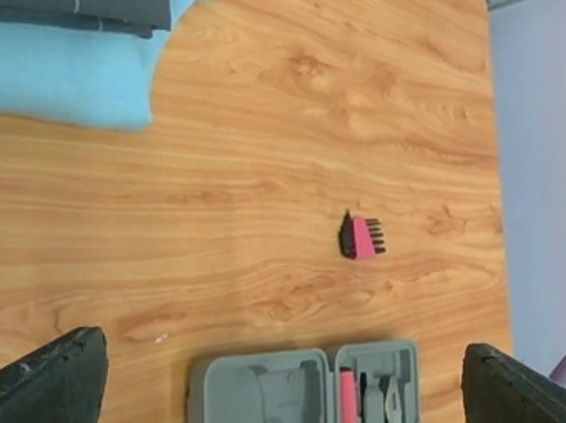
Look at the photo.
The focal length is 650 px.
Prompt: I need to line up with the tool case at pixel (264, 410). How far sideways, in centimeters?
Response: Probably 1.6cm to the left.

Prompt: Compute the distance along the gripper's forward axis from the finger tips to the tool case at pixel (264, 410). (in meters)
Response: 0.134m.

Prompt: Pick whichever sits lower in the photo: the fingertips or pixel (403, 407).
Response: Pixel (403, 407) is lower in the photo.

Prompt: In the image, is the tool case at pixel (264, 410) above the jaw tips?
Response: No.

